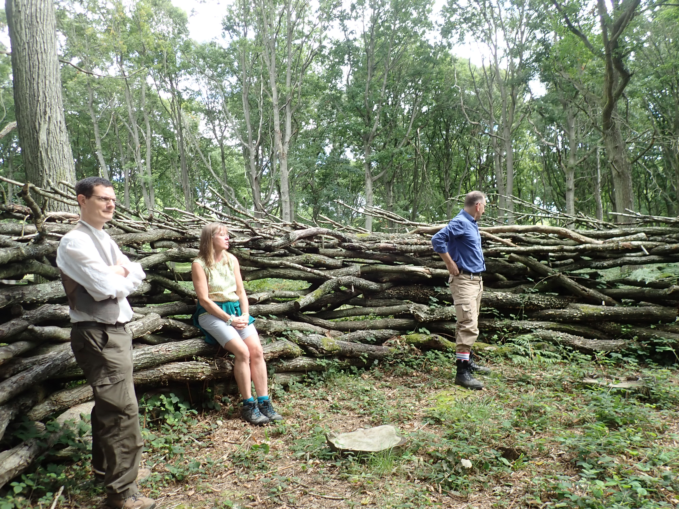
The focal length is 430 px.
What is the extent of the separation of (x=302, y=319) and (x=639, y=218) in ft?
17.6

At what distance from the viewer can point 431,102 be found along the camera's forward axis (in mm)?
21812

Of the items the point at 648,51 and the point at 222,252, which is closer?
the point at 222,252

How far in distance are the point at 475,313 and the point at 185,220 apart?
4041 mm

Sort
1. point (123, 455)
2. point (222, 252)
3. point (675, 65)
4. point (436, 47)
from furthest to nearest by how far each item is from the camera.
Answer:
point (436, 47) → point (675, 65) → point (222, 252) → point (123, 455)

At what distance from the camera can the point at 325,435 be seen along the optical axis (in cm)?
351

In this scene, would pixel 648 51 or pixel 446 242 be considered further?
pixel 648 51

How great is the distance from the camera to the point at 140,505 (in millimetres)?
2590

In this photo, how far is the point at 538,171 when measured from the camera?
27.5 metres

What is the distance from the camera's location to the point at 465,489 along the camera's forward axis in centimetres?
277

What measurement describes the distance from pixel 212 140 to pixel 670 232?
25.9 meters

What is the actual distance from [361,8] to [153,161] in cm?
1746

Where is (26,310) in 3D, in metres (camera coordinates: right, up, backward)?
(-2.60, -0.46, -3.54)

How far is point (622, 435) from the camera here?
10.3ft

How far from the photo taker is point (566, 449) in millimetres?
3082

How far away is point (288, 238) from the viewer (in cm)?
503

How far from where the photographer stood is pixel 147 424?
11.8 feet

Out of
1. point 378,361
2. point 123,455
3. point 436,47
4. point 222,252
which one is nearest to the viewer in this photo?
point 123,455

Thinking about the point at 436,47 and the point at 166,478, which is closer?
the point at 166,478

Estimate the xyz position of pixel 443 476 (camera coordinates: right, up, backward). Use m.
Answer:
(0.71, -1.50, -2.88)

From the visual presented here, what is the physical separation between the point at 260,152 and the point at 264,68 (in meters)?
4.45

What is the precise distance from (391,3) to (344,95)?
4621 mm

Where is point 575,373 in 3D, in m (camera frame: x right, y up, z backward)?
(2.50, -1.27, -4.53)
